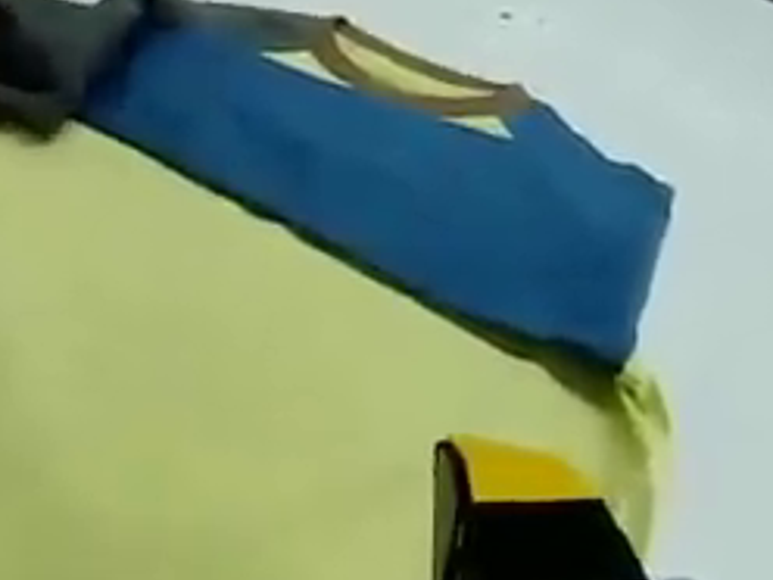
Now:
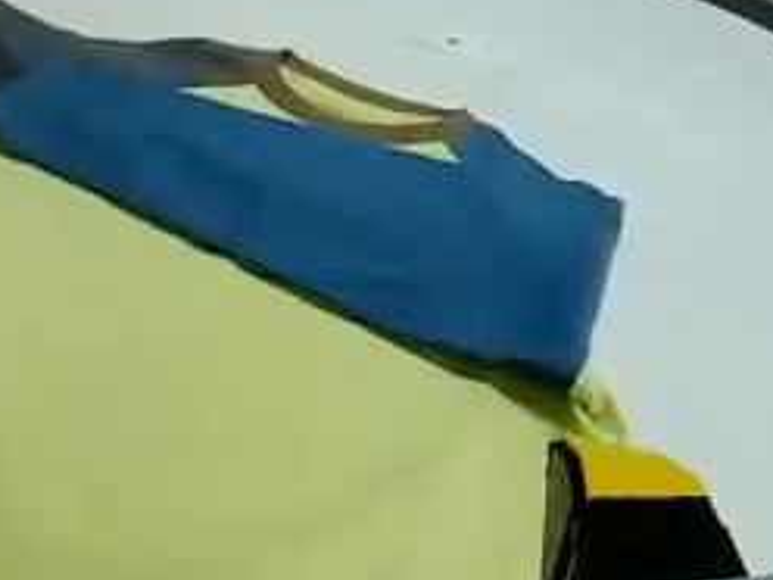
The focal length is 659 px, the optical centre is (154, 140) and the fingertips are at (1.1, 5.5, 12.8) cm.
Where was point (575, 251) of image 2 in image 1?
[624, 234]
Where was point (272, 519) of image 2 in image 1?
[320, 495]
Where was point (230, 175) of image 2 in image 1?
[284, 141]
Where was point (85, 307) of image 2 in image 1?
[138, 271]
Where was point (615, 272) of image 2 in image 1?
[664, 258]
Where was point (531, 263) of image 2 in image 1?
[581, 244]
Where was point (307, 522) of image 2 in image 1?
[354, 499]
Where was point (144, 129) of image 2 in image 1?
[198, 92]
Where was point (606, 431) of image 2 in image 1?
[648, 420]
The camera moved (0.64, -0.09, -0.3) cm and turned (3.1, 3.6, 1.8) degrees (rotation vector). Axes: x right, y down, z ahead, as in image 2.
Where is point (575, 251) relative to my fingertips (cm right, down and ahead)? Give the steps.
Match in image 1: (624, 234)
Lens distortion: too large to triangulate
Estimated depth ≈ 25.2 cm
Right of the camera ≈ 19.1 cm
Down from the camera ≈ 5.0 cm
Offset = (right, down, depth) − fingertips = (19.1, 5.0, 25.2) − (1.1, 5.5, 12.8) = (18.0, -0.5, 12.4) cm
If I closed now, would that point be between the fingertips? no
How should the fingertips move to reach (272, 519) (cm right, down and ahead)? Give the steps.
Match in image 1: (320, 495)
Lens distortion: too large to triangulate
Estimated depth ≈ 16.4 cm
Right of the camera ≈ 3.4 cm
Down from the camera ≈ 10.8 cm
Offset = (right, down, depth) − fingertips = (3.4, 10.8, 16.4) − (1.1, 5.5, 12.8) = (2.3, 5.3, 3.6) cm
If I closed now, would that point be between the fingertips? no
